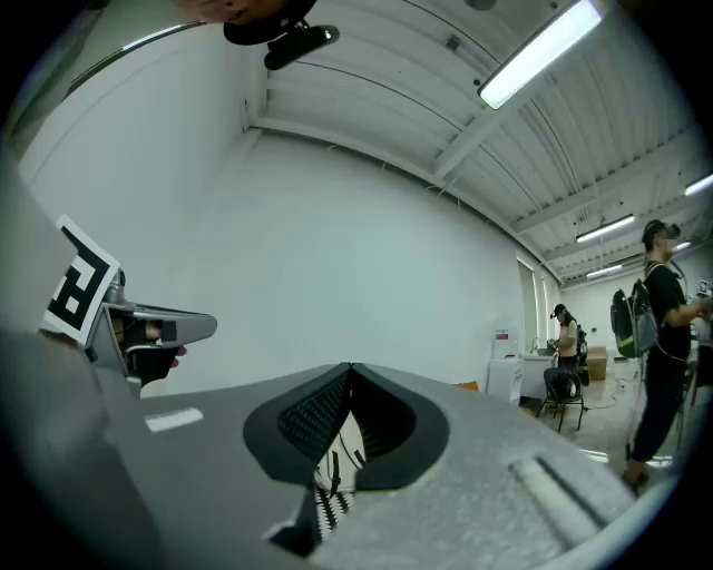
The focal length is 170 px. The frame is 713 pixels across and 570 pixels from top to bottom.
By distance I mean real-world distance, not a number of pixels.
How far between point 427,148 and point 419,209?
25.84 inches

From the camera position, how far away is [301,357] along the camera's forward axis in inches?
36.88

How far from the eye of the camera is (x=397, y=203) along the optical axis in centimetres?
146.9

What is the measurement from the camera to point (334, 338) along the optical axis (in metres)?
1.029

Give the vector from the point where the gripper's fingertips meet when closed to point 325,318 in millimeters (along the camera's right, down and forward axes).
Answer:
(-174, 184, 934)

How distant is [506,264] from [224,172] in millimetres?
3421

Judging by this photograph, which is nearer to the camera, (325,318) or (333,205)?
(325,318)

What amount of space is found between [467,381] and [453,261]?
1.201m

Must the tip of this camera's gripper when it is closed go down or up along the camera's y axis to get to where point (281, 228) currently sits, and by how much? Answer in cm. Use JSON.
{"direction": "up", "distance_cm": 41.4}

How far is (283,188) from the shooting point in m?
1.137

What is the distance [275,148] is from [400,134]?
1.161 m

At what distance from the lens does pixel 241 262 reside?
3.064 ft

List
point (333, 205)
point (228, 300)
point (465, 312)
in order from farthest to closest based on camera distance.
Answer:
1. point (465, 312)
2. point (333, 205)
3. point (228, 300)

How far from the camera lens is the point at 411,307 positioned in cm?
126.3

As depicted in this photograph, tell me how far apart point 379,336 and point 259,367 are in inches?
31.12

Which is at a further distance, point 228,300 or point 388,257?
point 388,257

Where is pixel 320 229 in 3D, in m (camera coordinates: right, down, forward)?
(-0.244, -0.369, 1.161)

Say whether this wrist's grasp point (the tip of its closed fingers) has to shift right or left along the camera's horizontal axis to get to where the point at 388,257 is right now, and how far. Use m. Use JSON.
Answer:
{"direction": "right", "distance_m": 0.271}

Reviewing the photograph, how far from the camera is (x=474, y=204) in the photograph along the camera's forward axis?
1720 mm

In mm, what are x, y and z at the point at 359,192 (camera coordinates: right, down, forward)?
(42, -776, 1356)

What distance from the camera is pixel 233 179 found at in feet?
3.307

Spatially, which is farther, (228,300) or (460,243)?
(460,243)

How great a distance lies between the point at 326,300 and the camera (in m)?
1.069

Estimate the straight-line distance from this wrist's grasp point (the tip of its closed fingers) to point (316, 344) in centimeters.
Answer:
96.8

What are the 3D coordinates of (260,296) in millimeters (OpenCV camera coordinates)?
(-567, 92, 934)

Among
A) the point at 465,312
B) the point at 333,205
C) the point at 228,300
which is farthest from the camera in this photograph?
the point at 465,312

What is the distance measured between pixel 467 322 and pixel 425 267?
71.4cm
